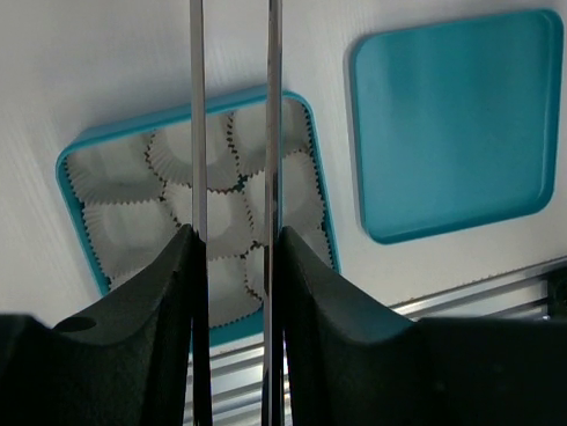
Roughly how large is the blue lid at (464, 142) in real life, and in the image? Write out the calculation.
Actual size ≈ 18.6 cm
Endpoints: (451, 24), (474, 225)
Size in pixels = sqrt((474 - 451)^2 + (225 - 24)^2) = 202 px
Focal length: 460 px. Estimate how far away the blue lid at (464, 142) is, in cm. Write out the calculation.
Depth = focal length * actual size / size in pixels = 460 * 18.6 / 202 = 42.4 cm
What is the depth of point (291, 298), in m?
0.090
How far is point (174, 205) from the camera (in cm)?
35.0
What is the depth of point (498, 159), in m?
0.414
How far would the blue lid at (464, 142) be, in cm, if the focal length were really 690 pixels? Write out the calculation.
Depth = focal length * actual size / size in pixels = 690 * 18.6 / 202 = 63.5 cm
